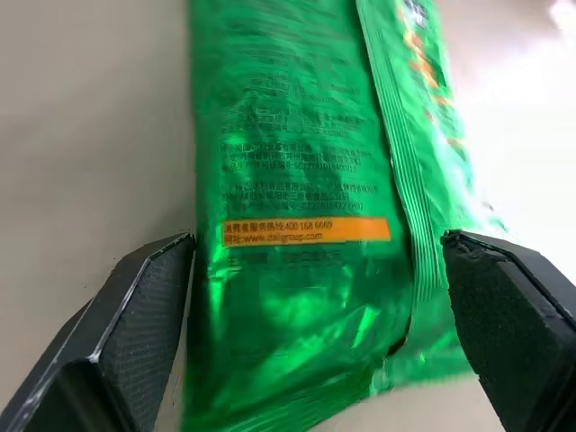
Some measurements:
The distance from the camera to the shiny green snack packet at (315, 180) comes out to 9.9 cm.
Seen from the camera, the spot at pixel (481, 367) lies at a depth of 7.7 cm.
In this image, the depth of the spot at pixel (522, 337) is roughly 6.5 cm.
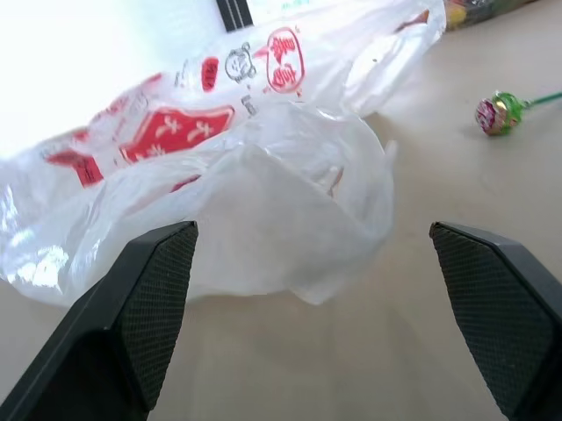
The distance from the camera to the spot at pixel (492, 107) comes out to 21.1 cm.
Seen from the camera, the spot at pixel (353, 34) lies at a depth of 29.1 cm.
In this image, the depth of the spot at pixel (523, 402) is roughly 6.4 cm.
